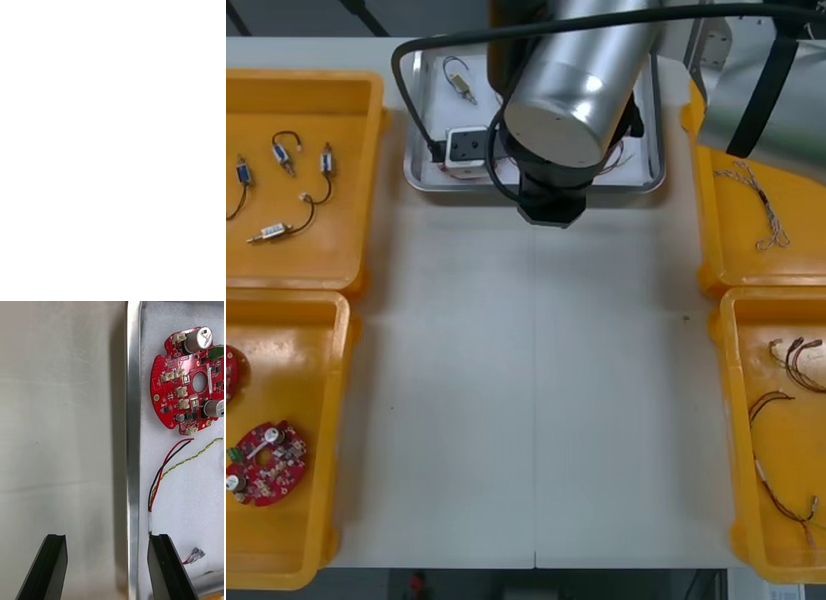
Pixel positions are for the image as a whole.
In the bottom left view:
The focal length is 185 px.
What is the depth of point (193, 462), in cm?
20.7
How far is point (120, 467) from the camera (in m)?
0.19
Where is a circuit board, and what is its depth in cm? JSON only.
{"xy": [189, 389], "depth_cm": 17.4}
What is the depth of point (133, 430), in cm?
17.1
